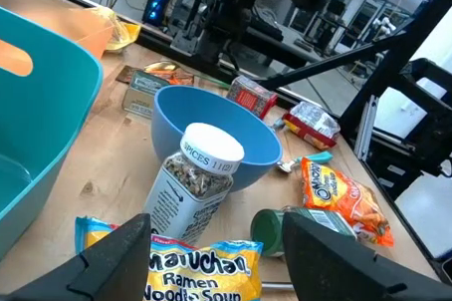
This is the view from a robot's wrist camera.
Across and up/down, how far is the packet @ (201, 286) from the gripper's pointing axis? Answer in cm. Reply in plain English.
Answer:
The in-plane displacement from the gripper axis to the packet @ (201, 286) amounts to 0.3 centimeters to the left and 7.5 centimeters down.
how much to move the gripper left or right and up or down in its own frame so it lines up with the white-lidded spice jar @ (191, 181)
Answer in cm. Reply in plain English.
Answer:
To line the gripper up with the white-lidded spice jar @ (191, 181) in its own frame, it should move 0.9 centimeters to the left and 2.7 centimeters down.
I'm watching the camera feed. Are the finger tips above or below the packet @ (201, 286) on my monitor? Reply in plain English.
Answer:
The finger tips appear above the packet @ (201, 286) in the 2D image.
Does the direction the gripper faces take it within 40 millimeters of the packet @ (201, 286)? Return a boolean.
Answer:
False
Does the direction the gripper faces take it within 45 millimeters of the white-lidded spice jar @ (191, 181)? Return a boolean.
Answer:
True
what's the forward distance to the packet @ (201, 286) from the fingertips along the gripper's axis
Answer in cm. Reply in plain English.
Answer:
Only counting the approach direction, the packet @ (201, 286) is forward of the fingertip plane by 5.9 centimeters.
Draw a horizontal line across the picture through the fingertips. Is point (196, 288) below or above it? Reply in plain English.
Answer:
Point (196, 288) appears below the fingertips in the picture.
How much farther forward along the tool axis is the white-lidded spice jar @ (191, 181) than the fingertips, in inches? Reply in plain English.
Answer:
The approach-axis offset between the TCP and the white-lidded spice jar @ (191, 181) is 4.2 inches.
